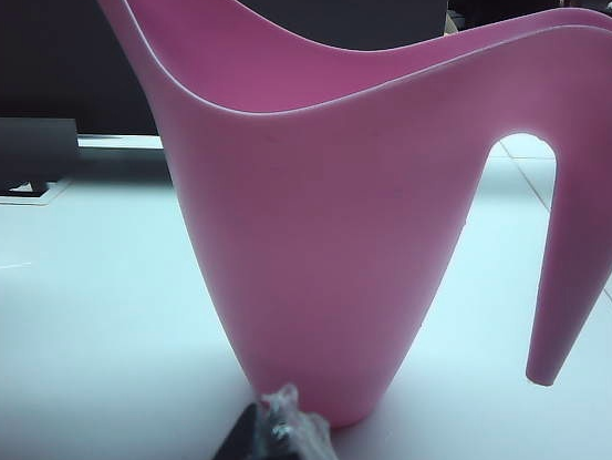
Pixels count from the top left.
Give me the direct distance from the spot at pixel (533,39) to the watering can at pixel (361,228). (in inches)
About 3.2 inches

Give me the direct distance from the spot at pixel (452,138) to the spot at pixel (558,276). (in inches)
About 3.2 inches

Give me the direct distance from the spot at pixel (18,345) to the spot at pixel (19,220). (in inches)
About 7.7 inches

Give me the direct distance from the spot at pixel (360,198) to the spot at pixel (508,217). (in inches)
About 14.3 inches

